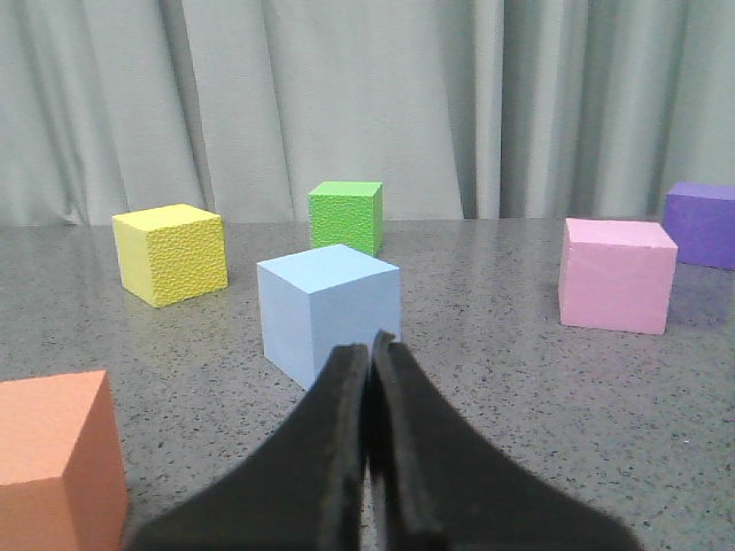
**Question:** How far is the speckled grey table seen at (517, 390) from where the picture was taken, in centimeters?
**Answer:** around 30.5 centimeters

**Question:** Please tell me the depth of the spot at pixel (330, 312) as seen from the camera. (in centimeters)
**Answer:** around 29.4 centimeters

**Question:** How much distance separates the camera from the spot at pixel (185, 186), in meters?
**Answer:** around 0.639 meters

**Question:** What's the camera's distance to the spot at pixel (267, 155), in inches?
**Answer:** around 24.8 inches

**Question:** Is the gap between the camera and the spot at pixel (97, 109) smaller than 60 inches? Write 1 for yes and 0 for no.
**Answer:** 1

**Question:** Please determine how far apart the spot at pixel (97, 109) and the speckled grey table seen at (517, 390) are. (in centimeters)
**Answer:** around 53.9 centimeters

